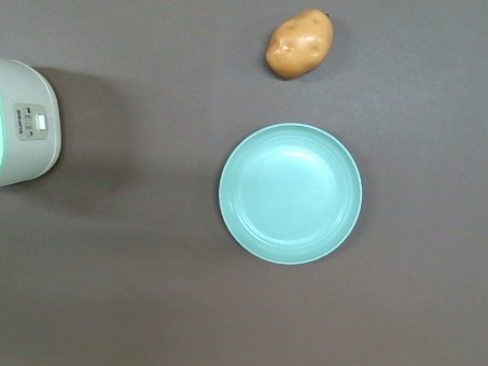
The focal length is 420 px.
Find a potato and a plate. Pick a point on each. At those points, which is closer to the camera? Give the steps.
Potato: at (301, 43), depth ≈ 50.3 cm
Plate: at (291, 183), depth ≈ 58.6 cm
Compare the depths: 50.3 < 58.6
Closer: potato
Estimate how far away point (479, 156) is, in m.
0.577
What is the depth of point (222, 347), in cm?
65.5
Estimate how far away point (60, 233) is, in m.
0.623
